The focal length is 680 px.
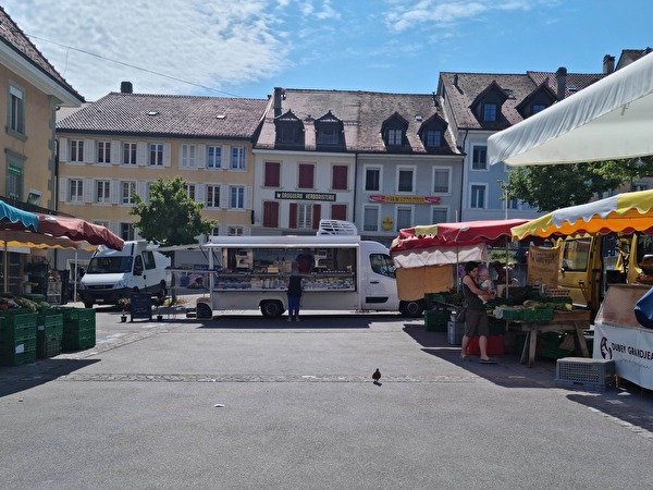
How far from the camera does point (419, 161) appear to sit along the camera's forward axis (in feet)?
149

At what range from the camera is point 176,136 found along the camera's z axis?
4488cm

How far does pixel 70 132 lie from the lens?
44.2 meters

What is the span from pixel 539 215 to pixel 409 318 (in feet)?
88.7

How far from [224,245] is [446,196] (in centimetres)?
2771

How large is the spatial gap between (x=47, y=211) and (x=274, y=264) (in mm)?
7379

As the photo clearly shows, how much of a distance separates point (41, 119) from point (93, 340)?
1442 cm

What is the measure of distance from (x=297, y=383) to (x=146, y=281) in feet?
64.7

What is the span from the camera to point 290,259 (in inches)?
816

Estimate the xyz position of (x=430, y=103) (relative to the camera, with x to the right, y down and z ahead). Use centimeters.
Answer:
(784, -1063, 5116)

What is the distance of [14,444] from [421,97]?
49.0 meters

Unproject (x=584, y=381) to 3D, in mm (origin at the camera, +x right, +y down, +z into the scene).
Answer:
(3467, 1832, 9094)

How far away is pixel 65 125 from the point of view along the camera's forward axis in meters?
44.4

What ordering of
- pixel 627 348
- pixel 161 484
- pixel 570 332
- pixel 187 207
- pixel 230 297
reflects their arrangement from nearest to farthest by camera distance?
pixel 161 484
pixel 627 348
pixel 570 332
pixel 230 297
pixel 187 207

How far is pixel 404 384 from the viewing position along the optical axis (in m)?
9.17

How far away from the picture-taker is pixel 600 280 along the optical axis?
15.2 meters

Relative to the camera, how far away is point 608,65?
49844mm

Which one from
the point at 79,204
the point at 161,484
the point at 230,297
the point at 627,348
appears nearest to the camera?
the point at 161,484

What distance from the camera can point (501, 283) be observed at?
49.6 ft

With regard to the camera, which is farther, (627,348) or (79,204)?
(79,204)

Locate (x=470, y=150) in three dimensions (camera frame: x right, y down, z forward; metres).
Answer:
(9.60, -6.27, 45.12)

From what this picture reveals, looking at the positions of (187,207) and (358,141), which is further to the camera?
(358,141)

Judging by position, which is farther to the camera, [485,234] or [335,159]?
[335,159]
